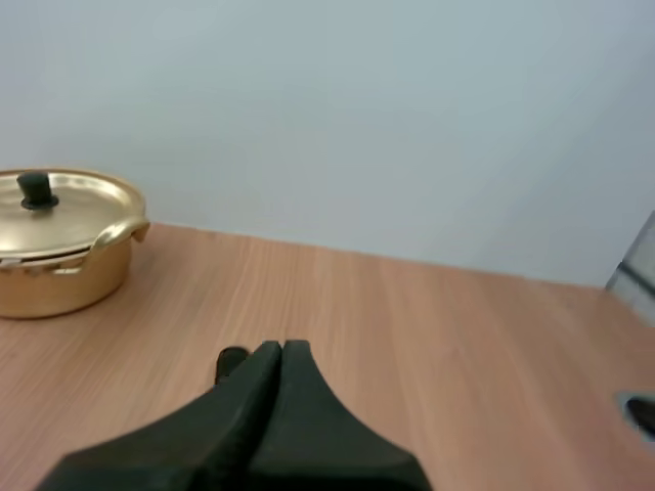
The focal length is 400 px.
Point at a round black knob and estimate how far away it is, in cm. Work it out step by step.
Location: (33, 181)
Endpoints: (34, 171), (41, 209)
Apparent size = √((41 - 34)² + (209 - 171)²) = 39 px
Actual size ≈ 3.2 cm
Distance from the camera = focal length · actual size / apparent size = 400 · 3.2 / 39 = 32.8 cm
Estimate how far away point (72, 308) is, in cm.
33.7
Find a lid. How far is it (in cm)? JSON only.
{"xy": [55, 210], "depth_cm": 33.6}
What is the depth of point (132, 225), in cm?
31.1
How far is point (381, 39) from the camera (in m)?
0.39
